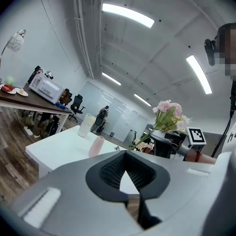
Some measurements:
<question>Tell me the distance from the camera to the vase at (x=95, y=146). Use a full sentence.</question>
<answer>The vase at (x=95, y=146) sits 0.36 meters from the camera.</answer>
<question>Tell me the distance from the camera to the spot at pixel (x=168, y=85). Use a full sentence.</question>
<answer>The spot at pixel (x=168, y=85) sits 2.76 meters from the camera.</answer>
<question>Tell me the distance from the camera to the spot at pixel (x=64, y=93). Use a full sentence.</question>
<answer>The spot at pixel (x=64, y=93) sits 1.85 meters from the camera.</answer>
<question>Tell me the distance from the camera to the spot at pixel (x=162, y=81). Use a full sentence.</question>
<answer>The spot at pixel (x=162, y=81) sits 2.77 meters from the camera.</answer>
<question>Tell me the distance from the camera to the flowers at (x=168, y=115). Use a full sentence.</question>
<answer>The flowers at (x=168, y=115) sit 0.18 meters from the camera.</answer>
<question>Tell me the distance from the camera to the spot at pixel (x=67, y=70). Use a full sentence.</question>
<answer>The spot at pixel (x=67, y=70) sits 2.47 meters from the camera.</answer>
